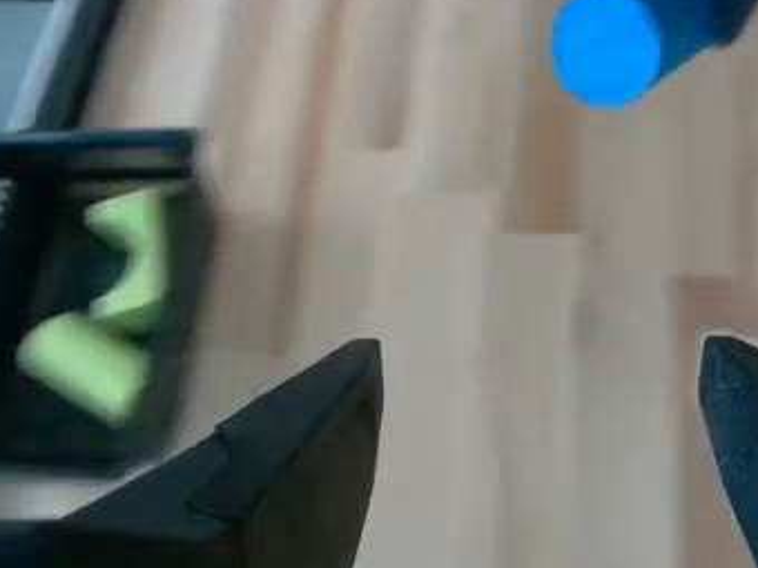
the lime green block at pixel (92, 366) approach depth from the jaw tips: 186 millimetres
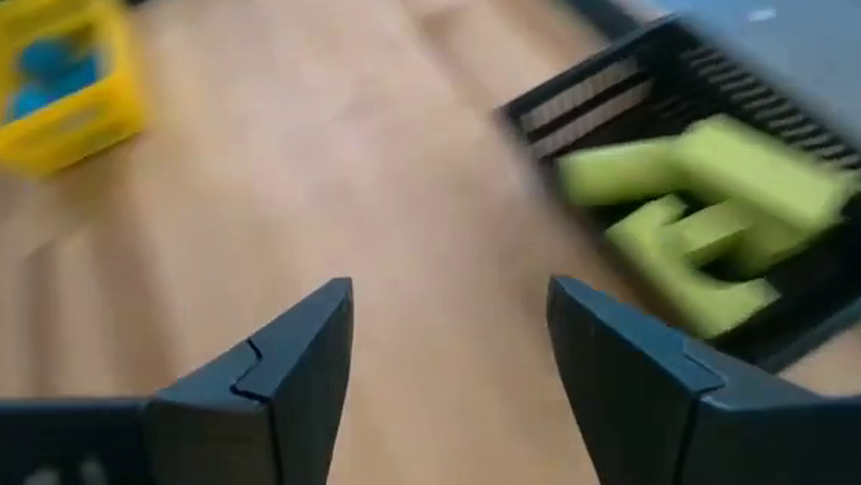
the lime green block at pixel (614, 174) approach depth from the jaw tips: 141 millimetres
